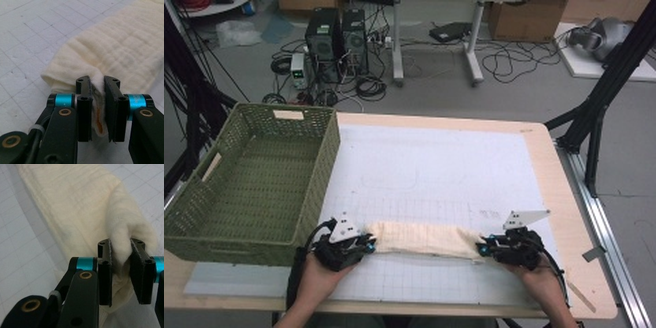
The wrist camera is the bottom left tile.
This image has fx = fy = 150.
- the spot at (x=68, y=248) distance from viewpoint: 4.6 in
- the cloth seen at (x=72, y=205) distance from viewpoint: 5.9 in
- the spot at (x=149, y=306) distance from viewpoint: 3.6 in
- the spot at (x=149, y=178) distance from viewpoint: 5.5 in
